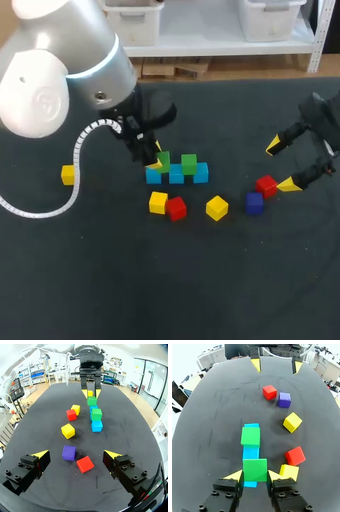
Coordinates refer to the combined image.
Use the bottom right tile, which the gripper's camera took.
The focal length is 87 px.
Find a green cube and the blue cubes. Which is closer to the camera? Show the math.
Green cube: at (255, 469), depth: about 10.9 cm
Blue cubes: at (251, 453), depth: about 16.1 cm
Depths: 10.9 < 16.1
Closer: green cube
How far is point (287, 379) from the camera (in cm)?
27.1
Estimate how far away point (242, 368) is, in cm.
32.9
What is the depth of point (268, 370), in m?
0.30
